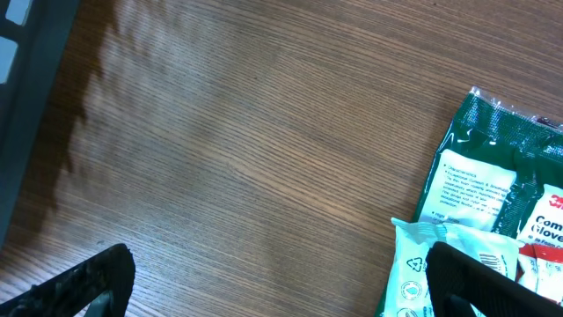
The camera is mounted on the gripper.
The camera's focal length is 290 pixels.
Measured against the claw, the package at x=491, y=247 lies right.
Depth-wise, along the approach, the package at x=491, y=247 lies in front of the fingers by 7.0 cm.
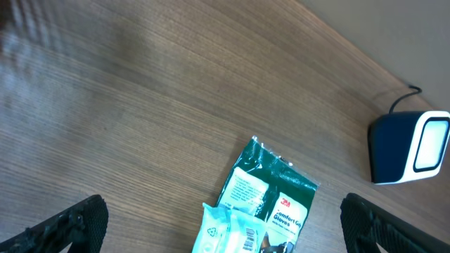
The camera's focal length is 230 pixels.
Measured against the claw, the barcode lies right.
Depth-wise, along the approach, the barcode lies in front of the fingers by 11.1 cm.
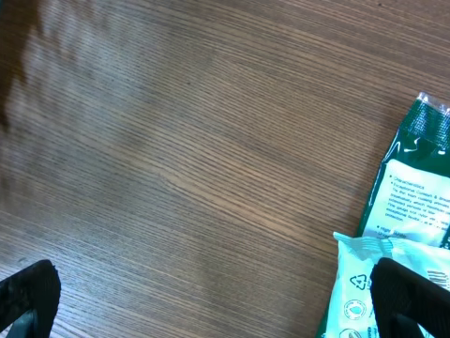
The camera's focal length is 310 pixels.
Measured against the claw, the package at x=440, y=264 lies right.
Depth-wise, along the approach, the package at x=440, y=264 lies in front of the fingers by 7.0 cm.
